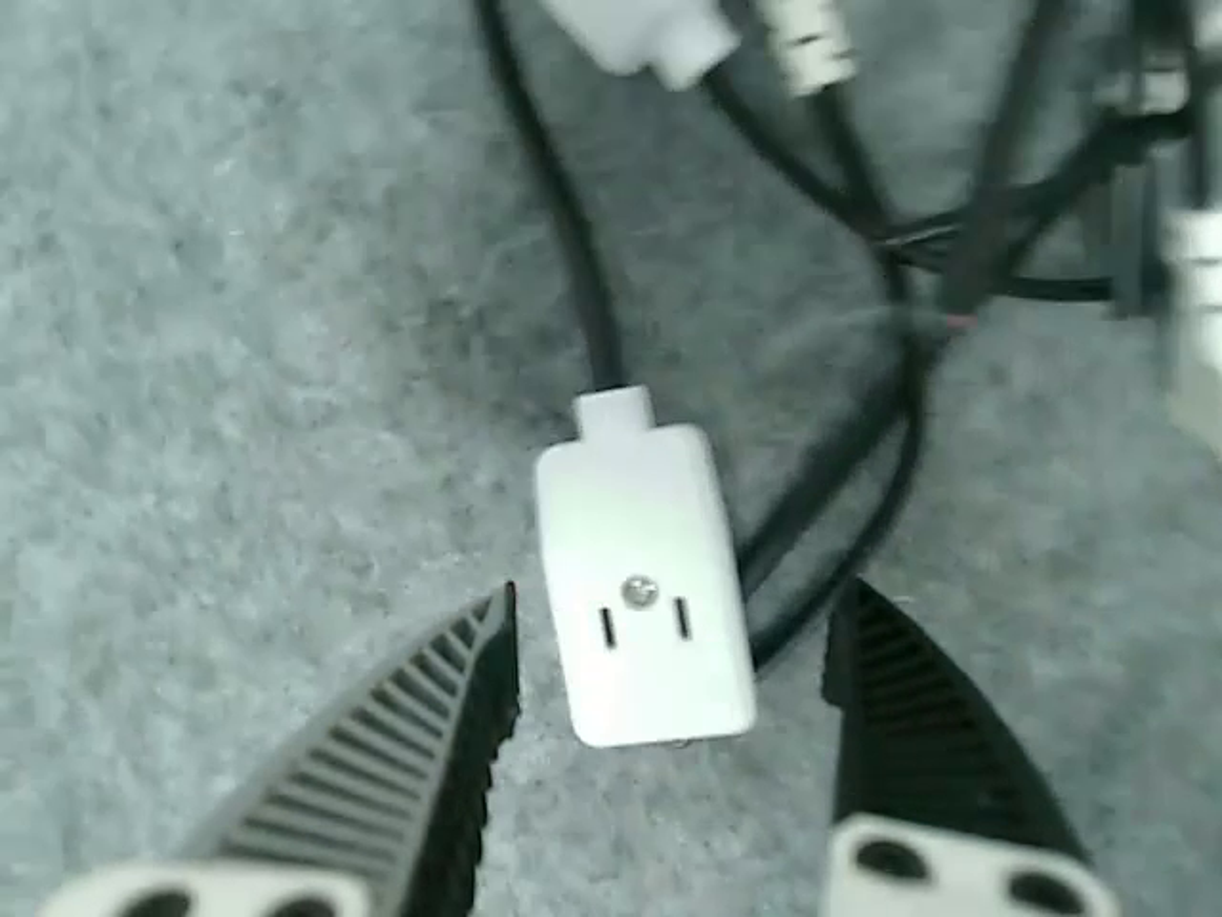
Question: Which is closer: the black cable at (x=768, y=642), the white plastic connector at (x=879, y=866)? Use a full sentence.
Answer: Measured from the camera, the closer of the black cable at (x=768, y=642) and the white plastic connector at (x=879, y=866) is the white plastic connector.

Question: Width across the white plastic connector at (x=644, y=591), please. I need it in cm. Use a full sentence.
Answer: The physical width of the white plastic connector at (x=644, y=591) comes out to 3.0cm.

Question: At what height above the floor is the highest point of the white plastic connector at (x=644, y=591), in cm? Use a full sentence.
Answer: Measured up from the floor, the highest point of the white plastic connector at (x=644, y=591) is at 2.4cm.

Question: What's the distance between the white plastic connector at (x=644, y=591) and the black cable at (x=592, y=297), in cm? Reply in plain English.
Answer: Straight-line distance, the white plastic connector at (x=644, y=591) to the black cable at (x=592, y=297): 5.1cm.

